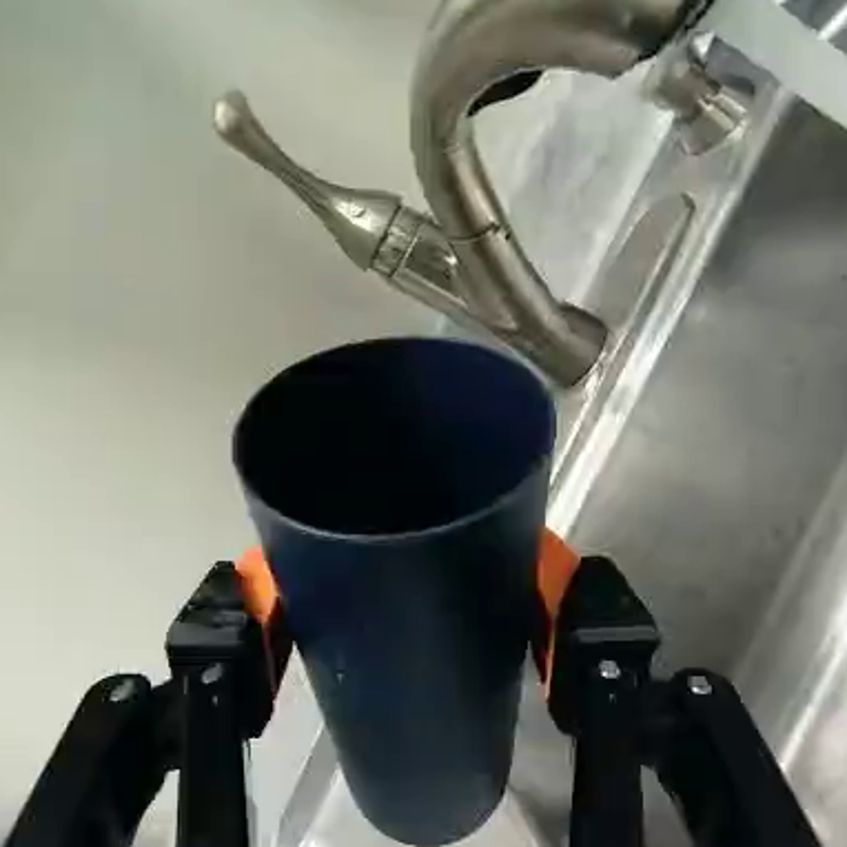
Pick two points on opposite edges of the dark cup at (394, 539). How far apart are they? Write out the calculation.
Real span ≈ 16.6 cm
Opposite edges: (394, 340), (394, 839)
Span in the image = 839 - 340 = 499 px
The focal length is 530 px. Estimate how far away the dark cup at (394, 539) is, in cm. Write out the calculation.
Depth = focal length × real span / span in the image = 530 × 16.6 / 499 = 17.6 cm
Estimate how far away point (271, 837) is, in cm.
42.8
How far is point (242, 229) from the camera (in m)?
0.39
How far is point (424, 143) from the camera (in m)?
0.21
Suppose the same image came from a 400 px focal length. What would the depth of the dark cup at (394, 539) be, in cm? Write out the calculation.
Depth = focal length × real span / span in the image = 400 × 16.6 / 499 = 13.3 cm
